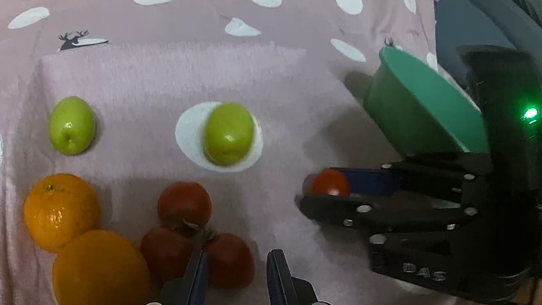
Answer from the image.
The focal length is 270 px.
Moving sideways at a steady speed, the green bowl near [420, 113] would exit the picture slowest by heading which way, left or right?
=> Left
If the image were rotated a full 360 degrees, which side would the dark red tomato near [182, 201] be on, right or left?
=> Left
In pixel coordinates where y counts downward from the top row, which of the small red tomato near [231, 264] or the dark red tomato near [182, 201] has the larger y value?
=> The small red tomato
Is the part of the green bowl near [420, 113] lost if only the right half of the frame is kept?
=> No
